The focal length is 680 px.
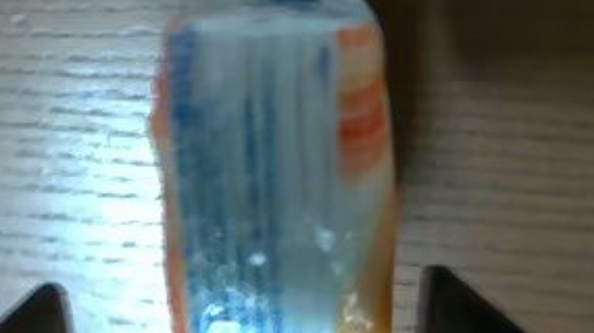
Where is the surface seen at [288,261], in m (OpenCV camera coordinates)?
(-0.001, 0.011, 0.083)

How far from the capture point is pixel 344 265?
0.281ft

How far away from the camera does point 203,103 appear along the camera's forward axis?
0.253 ft

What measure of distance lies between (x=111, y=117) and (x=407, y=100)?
0.193 ft

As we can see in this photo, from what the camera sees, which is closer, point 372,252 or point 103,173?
point 372,252

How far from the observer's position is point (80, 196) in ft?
0.469

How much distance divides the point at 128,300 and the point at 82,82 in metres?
0.052

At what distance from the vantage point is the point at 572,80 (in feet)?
0.423

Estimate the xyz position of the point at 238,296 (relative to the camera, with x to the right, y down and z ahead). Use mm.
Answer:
(-7, 16, 85)

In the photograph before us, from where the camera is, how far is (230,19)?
0.249ft

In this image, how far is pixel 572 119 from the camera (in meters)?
0.132

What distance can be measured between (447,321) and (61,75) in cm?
8.7

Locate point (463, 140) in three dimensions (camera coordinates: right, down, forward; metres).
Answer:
(0.032, -0.005, 0.135)

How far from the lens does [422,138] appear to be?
5.30 inches

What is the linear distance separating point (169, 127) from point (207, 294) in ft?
0.071

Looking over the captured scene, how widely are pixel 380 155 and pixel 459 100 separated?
0.168 feet

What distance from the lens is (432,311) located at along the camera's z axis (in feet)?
0.309

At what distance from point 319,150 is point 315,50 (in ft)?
0.039

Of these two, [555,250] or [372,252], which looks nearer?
[372,252]

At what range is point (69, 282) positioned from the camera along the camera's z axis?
0.500 ft

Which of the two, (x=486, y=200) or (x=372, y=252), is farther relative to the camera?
(x=486, y=200)
